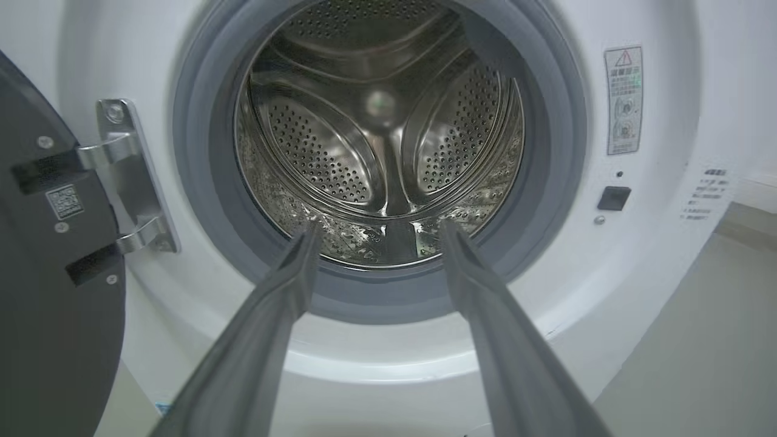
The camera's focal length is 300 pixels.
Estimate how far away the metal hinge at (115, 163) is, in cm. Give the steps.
Actual span: about 12.1 cm
Endpoints: (97, 103), (142, 247)
Span in pixels = sqrt((142 - 97)^2 + (247 - 103)^2) = 151 px
Depth = focal length * actual span / span in pixels = 300 * 12.1 / 151 = 24.0 cm
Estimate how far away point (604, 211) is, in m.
0.27
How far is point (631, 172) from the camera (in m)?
0.25
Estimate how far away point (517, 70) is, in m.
0.24
